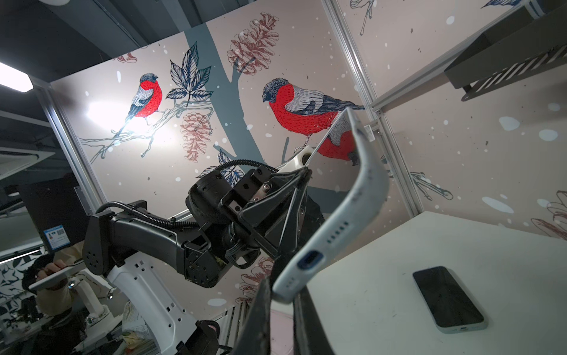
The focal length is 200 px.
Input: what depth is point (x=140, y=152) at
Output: approx. 27.8 inches
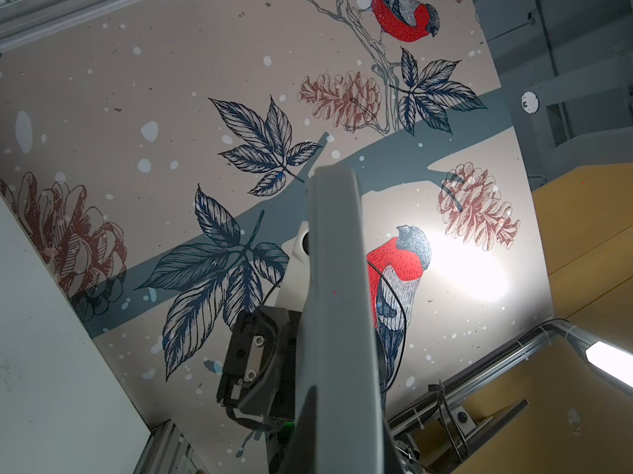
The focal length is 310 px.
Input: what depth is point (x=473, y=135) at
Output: approx. 26.0 inches
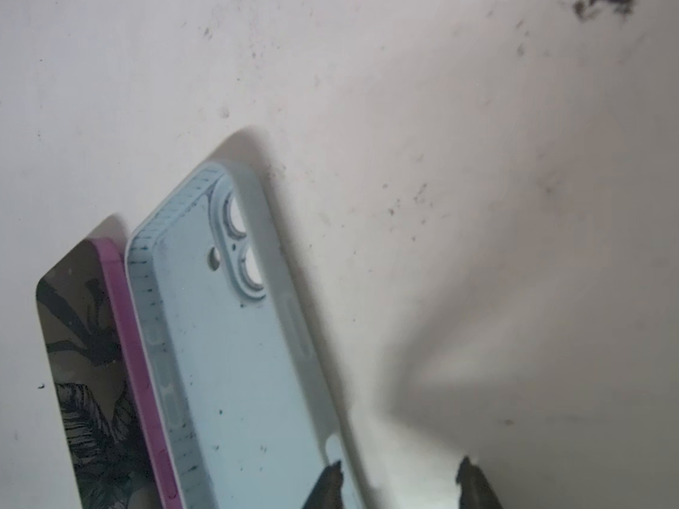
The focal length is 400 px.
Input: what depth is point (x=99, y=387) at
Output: approx. 7.5 inches
